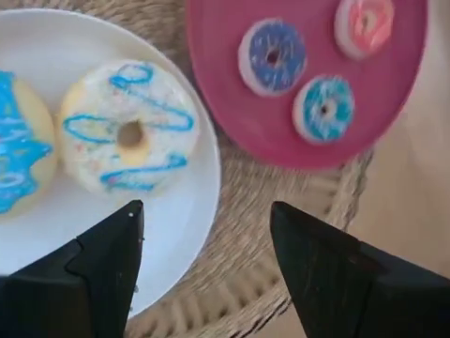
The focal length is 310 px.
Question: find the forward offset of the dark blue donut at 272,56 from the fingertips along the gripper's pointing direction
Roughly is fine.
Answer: The dark blue donut at 272,56: 12 cm.

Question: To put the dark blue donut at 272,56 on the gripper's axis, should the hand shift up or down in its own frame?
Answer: To aim directly at the dark blue donut at 272,56, the end effector must shift, in its own frame, up.

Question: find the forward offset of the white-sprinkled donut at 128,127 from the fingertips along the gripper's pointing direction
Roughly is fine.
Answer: The white-sprinkled donut at 128,127: 7 cm.

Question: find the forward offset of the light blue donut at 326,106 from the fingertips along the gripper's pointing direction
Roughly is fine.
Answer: The light blue donut at 326,106: 13 cm.

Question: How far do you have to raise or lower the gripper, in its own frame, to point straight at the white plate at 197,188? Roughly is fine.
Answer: For the arm to point straight at the white plate at 197,188, its up/down shift in the end effector's frame is 3 cm down.

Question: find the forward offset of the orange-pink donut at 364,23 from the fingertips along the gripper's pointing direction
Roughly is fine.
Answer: The orange-pink donut at 364,23: 15 cm.

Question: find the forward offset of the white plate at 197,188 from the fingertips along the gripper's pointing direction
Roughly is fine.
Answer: The white plate at 197,188: 9 cm.

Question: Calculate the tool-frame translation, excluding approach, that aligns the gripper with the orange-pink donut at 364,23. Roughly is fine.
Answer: The sideways and vertical offset from the gripper's axis to the orange-pink donut at 364,23 is 12 cm to the right and 8 cm up.

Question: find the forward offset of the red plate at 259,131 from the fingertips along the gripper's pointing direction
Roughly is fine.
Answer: The red plate at 259,131: 12 cm.

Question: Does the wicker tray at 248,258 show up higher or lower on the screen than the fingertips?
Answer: In the image, the wicker tray at 248,258 appears lower than the fingertips.

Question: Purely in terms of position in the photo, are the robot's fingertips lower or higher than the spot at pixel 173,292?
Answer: In the photo, the robot's fingertips appear higher than the spot at pixel 173,292.

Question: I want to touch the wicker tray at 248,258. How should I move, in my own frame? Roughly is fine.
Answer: Looks like 4 cm to the right, 10 cm down and 11 cm forward.

